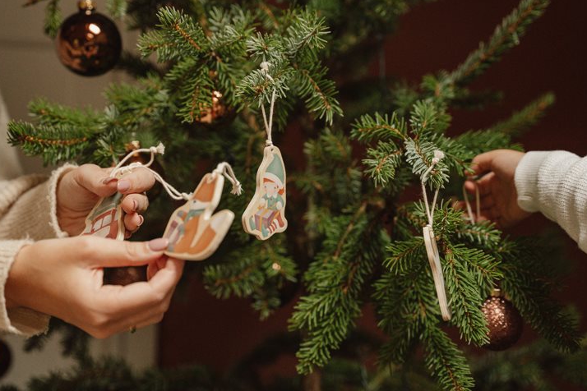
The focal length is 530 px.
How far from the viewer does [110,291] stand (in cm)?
48

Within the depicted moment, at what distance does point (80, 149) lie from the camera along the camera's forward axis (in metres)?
0.63

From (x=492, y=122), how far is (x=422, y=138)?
0.65 meters

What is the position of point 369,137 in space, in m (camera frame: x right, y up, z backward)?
(0.08, 0.06, -0.59)

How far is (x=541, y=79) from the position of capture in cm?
113

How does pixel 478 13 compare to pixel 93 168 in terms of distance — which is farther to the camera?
pixel 478 13

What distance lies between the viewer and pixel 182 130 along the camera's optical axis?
69 cm

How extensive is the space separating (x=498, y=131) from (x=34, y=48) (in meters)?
0.90

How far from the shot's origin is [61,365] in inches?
48.2

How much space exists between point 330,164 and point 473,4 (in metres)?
0.65

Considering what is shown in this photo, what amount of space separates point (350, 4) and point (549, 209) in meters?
0.40

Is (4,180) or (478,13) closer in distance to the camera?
(4,180)

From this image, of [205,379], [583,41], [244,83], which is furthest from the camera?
[583,41]

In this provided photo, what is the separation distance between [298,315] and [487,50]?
448mm

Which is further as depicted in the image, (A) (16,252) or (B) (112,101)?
(B) (112,101)

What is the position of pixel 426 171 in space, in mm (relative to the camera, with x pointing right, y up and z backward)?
(133, 24, -540)

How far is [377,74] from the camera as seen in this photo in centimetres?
118

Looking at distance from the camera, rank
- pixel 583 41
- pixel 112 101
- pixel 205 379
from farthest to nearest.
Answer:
pixel 583 41, pixel 205 379, pixel 112 101

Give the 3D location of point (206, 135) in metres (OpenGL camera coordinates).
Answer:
(-0.12, 0.09, -0.76)

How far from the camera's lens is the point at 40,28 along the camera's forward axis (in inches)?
42.6

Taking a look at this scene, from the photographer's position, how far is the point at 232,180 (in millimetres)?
524

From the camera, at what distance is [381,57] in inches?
34.6

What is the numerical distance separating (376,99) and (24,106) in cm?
72
